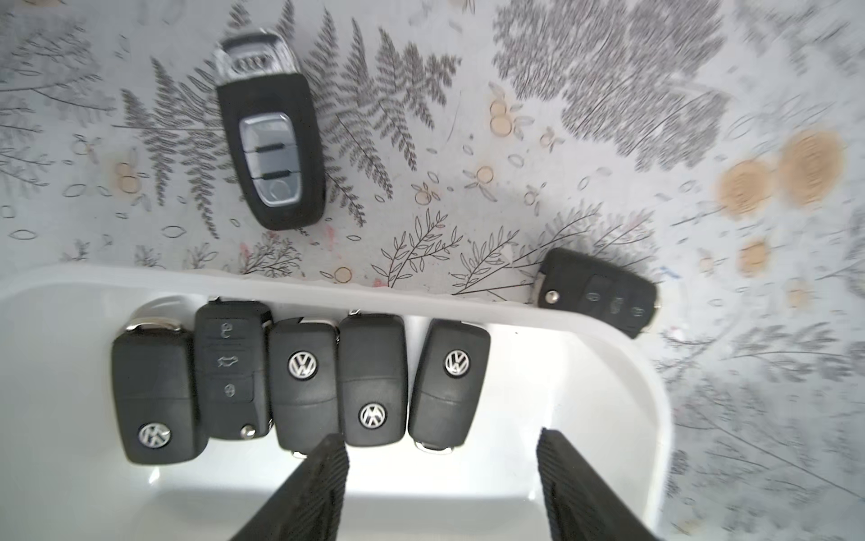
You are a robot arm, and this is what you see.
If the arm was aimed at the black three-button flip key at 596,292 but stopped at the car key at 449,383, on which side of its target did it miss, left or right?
Left
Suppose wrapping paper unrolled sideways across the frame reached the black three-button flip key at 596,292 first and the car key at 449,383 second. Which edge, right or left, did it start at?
Right
